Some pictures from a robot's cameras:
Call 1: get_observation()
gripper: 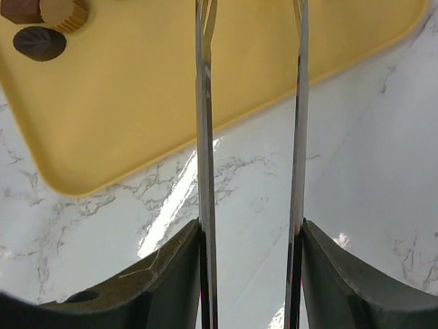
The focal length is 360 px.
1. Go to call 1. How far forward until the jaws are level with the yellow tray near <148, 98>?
13.8 cm.
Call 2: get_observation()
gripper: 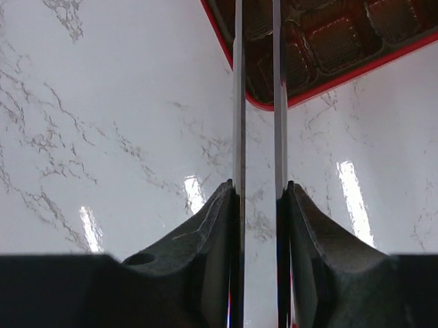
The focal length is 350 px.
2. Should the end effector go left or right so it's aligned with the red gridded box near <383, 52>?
Right.
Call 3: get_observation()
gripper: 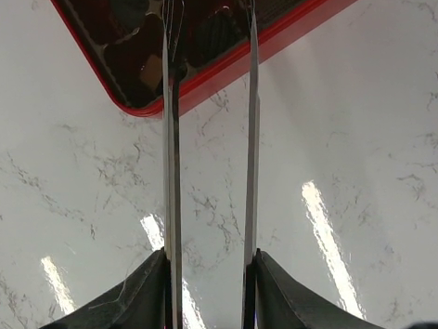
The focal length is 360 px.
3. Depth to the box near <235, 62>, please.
20.4 cm.
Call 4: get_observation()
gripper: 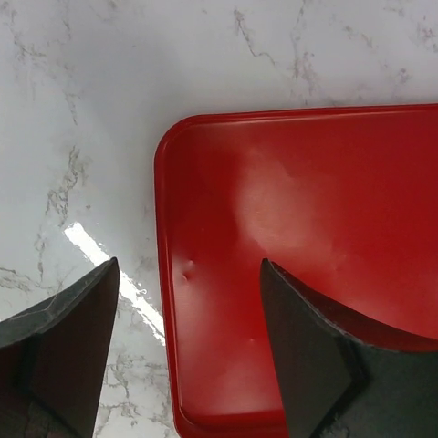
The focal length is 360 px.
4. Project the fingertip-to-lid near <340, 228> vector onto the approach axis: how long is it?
3.4 cm.
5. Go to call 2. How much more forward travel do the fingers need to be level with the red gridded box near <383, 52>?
9.3 cm.
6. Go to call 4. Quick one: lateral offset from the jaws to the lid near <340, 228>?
7.8 cm to the right.
